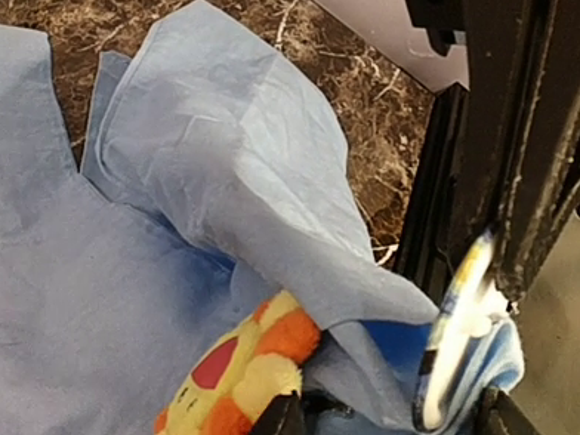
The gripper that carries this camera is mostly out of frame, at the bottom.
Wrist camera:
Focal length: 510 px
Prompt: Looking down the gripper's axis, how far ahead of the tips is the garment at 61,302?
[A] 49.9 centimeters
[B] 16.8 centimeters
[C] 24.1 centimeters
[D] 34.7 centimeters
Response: [B] 16.8 centimeters

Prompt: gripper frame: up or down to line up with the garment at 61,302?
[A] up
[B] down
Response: [B] down

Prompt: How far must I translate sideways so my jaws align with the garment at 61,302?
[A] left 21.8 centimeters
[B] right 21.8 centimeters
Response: [A] left 21.8 centimeters

